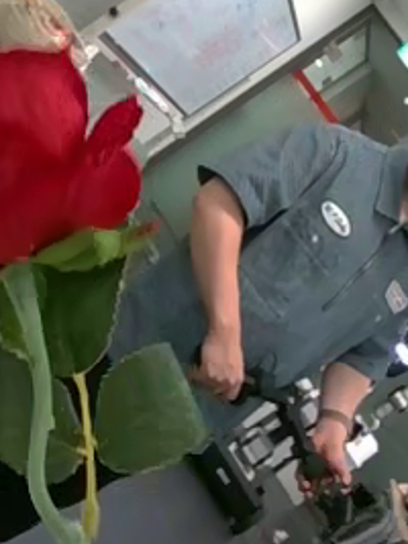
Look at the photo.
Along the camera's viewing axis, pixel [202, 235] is 1.29 metres out.
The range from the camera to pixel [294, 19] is 4.75 metres.
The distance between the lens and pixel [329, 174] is 1.35 metres.
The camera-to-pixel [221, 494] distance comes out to 4.46 metres.
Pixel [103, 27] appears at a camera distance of 3.36 metres.
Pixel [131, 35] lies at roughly 3.68 metres from the camera.
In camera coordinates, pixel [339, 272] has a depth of 1.36 metres.
